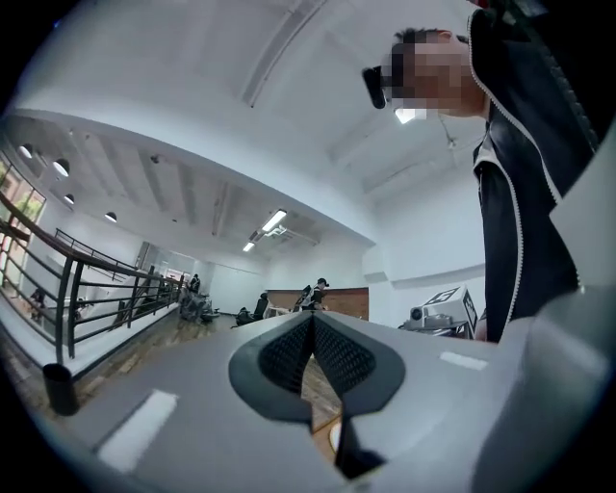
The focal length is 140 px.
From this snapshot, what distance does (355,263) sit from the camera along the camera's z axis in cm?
297.5

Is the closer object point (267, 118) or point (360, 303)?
point (267, 118)

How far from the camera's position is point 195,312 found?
10.398 feet

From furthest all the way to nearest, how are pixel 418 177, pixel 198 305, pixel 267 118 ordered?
pixel 198 305 → pixel 418 177 → pixel 267 118

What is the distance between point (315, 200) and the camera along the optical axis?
5.577 ft

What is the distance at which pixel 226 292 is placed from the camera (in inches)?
192.72

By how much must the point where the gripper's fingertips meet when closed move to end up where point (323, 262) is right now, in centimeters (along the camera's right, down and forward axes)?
(36.1, 48.1, 363.5)

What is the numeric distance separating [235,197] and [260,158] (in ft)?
8.60

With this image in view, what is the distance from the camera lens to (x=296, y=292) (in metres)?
4.30

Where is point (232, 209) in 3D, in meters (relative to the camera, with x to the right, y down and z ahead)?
(-2.349, -0.993, 4.034)

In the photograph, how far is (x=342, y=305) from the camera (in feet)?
9.68

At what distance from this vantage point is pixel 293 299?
14.287ft

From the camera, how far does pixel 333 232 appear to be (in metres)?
3.80

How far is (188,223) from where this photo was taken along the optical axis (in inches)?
192.96

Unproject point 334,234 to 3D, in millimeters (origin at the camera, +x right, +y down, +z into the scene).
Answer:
(646, -199, 3741)

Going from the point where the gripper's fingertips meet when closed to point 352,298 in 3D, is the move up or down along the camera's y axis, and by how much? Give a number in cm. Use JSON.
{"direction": "down", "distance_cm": 110.2}

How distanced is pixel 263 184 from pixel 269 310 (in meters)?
4.66

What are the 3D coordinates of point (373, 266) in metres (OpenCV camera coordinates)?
(1.080, 0.409, 2.300)

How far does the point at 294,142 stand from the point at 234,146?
0.89m

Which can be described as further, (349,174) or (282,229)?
(282,229)

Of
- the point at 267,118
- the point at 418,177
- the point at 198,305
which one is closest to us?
the point at 267,118

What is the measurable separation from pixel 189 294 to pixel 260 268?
292.5cm

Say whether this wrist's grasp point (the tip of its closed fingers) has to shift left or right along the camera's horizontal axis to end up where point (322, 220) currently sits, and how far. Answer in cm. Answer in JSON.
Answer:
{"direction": "right", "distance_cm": 16.1}

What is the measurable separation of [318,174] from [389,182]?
1371mm

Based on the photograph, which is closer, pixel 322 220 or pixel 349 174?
pixel 322 220

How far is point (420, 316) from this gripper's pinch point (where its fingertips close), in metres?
0.18

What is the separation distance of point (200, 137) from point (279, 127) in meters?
1.11
